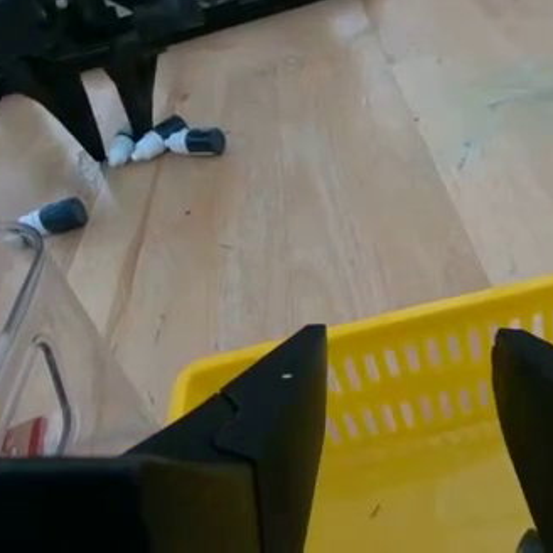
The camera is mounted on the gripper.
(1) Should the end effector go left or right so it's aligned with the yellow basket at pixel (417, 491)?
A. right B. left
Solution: A.
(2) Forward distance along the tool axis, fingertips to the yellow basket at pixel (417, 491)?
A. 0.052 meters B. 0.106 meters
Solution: A.
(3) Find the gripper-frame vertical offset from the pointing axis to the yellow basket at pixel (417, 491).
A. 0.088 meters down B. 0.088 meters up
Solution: A.
